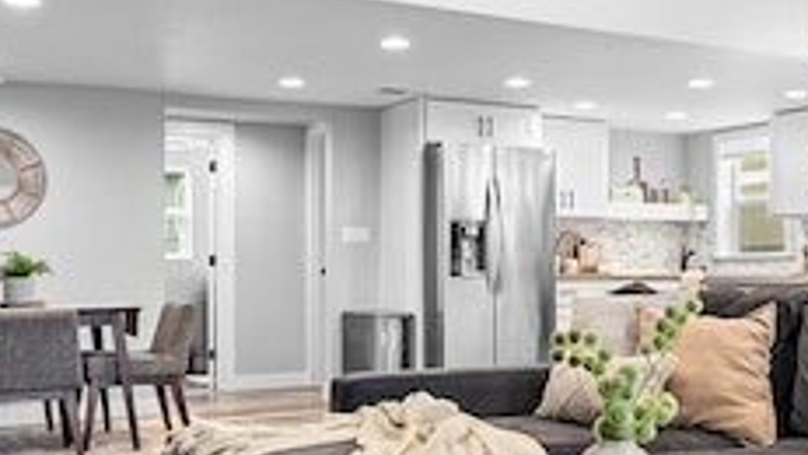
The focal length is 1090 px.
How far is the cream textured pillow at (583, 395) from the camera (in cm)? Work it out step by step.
Edges: (540, 398), (664, 384)
Physical size ≈ 42.4 cm
Size in pixels = sqrt((664 - 540)^2 + (398 - 384)^2) = 125 px
Depth = focal length * physical size / size in pixels = 1090 * 42.4 / 125 = 369.7 cm
